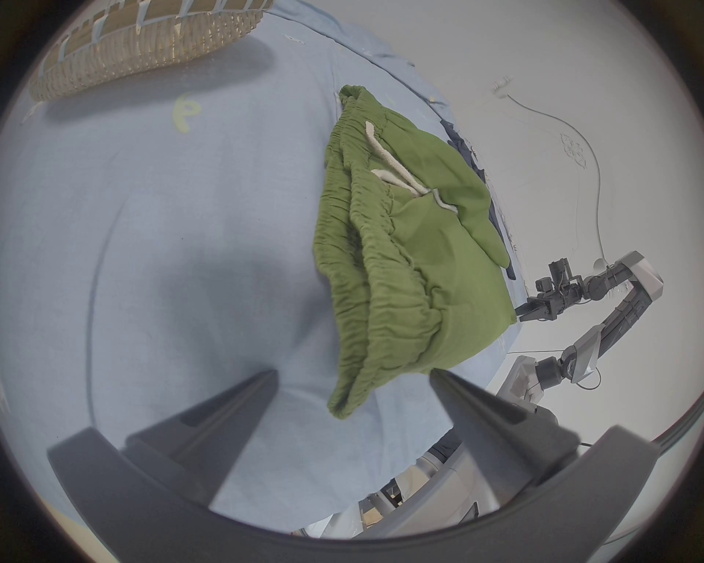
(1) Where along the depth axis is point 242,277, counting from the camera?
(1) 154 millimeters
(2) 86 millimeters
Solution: 2
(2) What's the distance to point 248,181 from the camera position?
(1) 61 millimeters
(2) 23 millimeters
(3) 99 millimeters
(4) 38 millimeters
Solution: 3
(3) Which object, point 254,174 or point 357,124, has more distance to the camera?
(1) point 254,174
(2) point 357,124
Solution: 2
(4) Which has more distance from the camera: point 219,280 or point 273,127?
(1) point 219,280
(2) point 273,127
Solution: 2
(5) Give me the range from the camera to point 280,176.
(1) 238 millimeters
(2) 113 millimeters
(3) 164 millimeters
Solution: 2
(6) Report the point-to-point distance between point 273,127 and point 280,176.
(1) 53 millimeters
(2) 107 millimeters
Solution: 1
